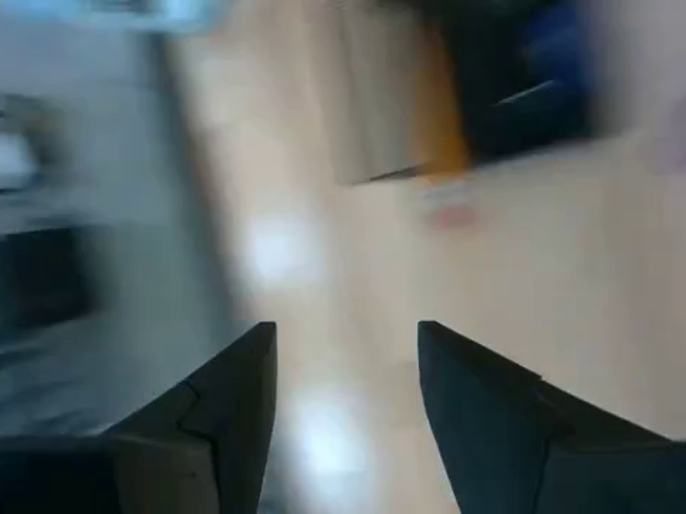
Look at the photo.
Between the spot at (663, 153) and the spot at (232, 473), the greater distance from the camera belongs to the spot at (663, 153).
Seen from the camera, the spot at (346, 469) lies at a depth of 43.1 cm.
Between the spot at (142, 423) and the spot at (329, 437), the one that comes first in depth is the spot at (142, 423).
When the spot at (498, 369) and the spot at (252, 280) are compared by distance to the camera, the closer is the spot at (498, 369).
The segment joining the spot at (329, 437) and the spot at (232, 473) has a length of 39.7 cm.
